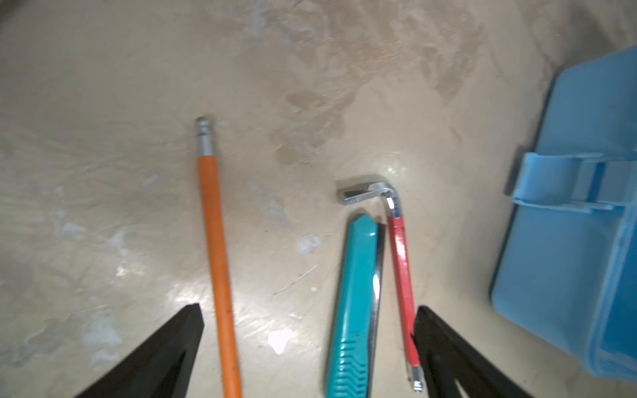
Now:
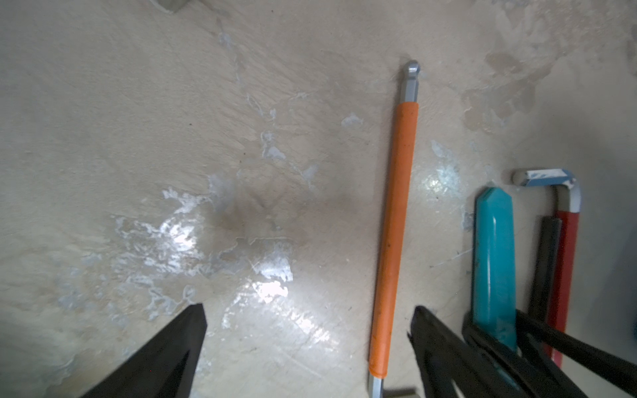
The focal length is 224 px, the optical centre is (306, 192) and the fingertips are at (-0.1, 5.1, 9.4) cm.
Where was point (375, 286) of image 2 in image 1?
[217, 326]
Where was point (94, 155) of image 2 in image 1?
out of view
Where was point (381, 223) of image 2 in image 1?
[210, 267]
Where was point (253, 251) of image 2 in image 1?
[68, 327]
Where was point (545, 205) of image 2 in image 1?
[377, 213]
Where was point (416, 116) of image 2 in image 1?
[216, 166]
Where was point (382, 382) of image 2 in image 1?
out of view
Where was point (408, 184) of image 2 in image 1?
[223, 228]
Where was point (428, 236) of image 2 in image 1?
[265, 267]
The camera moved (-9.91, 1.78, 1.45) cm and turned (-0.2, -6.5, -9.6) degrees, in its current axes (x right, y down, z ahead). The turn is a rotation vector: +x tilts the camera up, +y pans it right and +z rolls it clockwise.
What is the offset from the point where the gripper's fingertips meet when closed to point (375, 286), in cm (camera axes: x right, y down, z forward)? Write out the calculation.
In image 1: (217, 326)
Lens distortion: small
Corrected for the turn = (217, 326) rotated by (0.2, 6.5, 9.6) degrees = (226, 305)
Parallax in x = 226 - 375 = -149 px
Pixels from centre = 226 - 306 = -80 px
Depth = (focal length · move right - pixels from centre · move ahead) / parallax = (224 · (-9.91) - (-80) · 1.45) / (-149) = (-2219.84 - (-116)) / (-149) = -2103.84 / (-149) = 14.1 cm
Right of the camera ≈ 4.4 cm
Down from the camera ≈ 5.6 cm
From the fingertips = (right, down, depth) - fingertips = (4.4, 5.6, 14.1) - (-0.1, 5.1, 9.4) = (4.5, 0.5, 4.7) cm
Would closing now pinch that exact spot? no
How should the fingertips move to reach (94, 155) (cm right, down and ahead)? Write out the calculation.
In image 1: out of view, so can't triangulate
Depth ≈ 10.7 cm
Right of the camera ≈ -10.2 cm
Down from the camera ≈ -1.6 cm
From the fingertips = (right, down, depth) - fingertips = (-10.2, -1.6, 10.7) - (-0.1, 5.1, 9.4) = (-10.1, -6.7, 1.3) cm
Would closing now pinch that exact spot? no
